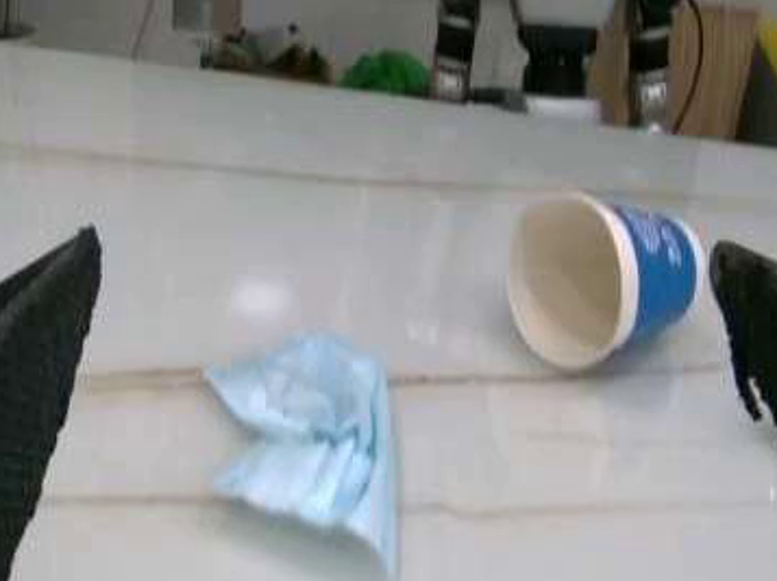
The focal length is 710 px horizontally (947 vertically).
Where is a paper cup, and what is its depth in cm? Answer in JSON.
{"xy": [603, 273], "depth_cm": 44.2}
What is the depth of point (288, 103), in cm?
87.9
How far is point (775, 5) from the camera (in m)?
2.265
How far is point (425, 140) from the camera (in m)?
0.815
